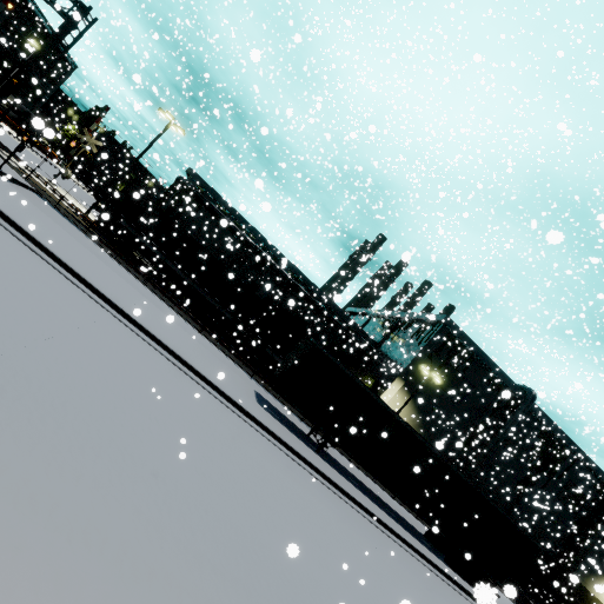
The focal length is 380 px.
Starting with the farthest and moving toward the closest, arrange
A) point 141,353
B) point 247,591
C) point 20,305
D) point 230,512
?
1. point 141,353
2. point 20,305
3. point 230,512
4. point 247,591

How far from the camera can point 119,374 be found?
7957 mm

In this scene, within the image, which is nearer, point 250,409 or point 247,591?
point 247,591

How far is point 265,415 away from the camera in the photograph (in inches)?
591

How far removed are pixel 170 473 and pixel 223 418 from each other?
16.9 feet

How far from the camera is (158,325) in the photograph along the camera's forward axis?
14097mm

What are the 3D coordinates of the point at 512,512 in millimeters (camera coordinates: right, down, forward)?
(22710, 22970, 40332)

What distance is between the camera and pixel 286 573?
6072 millimetres

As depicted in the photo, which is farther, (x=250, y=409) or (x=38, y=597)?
(x=250, y=409)

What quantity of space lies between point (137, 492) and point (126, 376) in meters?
3.82

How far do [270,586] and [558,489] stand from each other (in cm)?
4954

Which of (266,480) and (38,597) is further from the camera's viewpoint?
(266,480)

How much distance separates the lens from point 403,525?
57.3ft

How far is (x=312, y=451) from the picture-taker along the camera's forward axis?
16060 millimetres

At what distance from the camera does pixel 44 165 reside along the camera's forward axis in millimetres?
44105

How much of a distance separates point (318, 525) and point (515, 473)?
135 feet

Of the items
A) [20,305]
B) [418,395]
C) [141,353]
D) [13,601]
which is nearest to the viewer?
[13,601]

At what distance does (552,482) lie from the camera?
4178 centimetres

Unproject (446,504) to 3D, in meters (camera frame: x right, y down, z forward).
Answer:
(6.69, 9.48, 17.20)

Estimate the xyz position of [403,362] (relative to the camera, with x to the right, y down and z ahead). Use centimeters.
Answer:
(1068, 658, 4028)

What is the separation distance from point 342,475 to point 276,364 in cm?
1227

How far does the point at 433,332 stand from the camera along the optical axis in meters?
38.8

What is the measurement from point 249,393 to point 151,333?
5.72m
